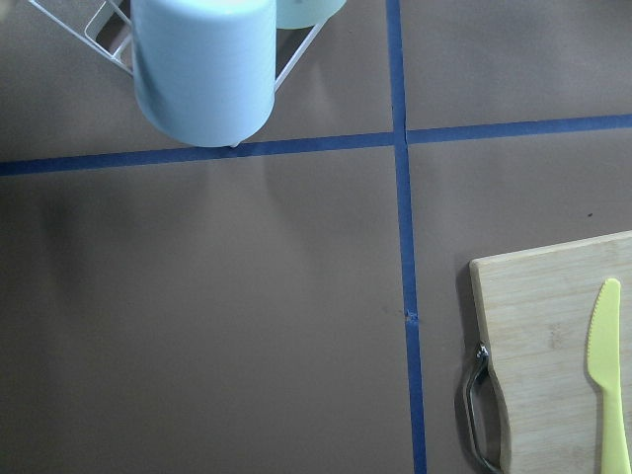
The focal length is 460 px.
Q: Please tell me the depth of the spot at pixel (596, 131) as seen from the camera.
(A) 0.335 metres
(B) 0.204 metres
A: A
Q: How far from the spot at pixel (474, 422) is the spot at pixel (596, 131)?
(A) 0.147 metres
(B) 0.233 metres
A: B
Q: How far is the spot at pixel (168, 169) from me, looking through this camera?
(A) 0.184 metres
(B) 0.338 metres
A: B
